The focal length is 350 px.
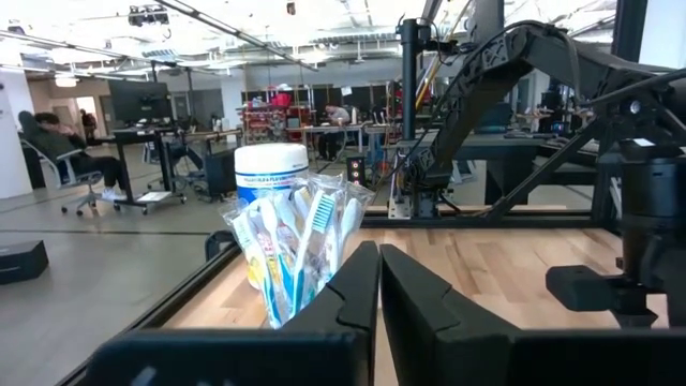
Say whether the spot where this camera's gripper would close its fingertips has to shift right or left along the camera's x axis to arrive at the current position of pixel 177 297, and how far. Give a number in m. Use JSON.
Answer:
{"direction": "left", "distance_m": 0.246}

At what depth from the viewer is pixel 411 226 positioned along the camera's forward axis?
0.773 m

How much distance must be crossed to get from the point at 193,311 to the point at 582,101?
0.534 meters

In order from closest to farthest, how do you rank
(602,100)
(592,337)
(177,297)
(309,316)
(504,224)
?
(592,337) < (309,316) < (602,100) < (177,297) < (504,224)

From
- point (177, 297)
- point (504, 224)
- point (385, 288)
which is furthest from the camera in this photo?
point (504, 224)

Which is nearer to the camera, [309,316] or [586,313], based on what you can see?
[309,316]

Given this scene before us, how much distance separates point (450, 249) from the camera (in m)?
0.652

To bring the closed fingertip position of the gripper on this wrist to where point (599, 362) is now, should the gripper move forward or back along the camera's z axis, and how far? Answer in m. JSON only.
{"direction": "back", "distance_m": 0.074}

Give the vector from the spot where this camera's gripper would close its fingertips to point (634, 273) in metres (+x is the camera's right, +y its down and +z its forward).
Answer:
(0.261, 0.054, 0.214)

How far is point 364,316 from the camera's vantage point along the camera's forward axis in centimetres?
6.3

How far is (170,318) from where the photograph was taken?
457 mm

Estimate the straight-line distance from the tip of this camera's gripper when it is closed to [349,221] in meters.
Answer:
0.208

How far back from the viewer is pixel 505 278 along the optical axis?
543mm

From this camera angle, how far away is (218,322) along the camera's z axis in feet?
1.461

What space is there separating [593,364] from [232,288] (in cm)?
54.3

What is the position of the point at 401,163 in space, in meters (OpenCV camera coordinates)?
(0.124, -0.074, 0.782)

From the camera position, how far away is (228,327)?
43.3 cm

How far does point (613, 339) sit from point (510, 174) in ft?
4.063

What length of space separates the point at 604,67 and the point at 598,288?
0.220m

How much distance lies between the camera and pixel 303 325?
5.9 centimetres

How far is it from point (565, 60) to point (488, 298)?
317mm

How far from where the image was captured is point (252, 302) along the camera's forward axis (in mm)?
488

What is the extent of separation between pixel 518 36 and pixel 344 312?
490mm

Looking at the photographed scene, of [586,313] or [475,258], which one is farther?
[475,258]

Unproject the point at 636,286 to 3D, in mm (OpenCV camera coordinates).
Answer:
(276, 86, 327)

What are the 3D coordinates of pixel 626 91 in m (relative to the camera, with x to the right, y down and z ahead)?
(0.253, -0.095, 0.310)

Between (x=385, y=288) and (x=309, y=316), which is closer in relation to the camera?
(x=309, y=316)
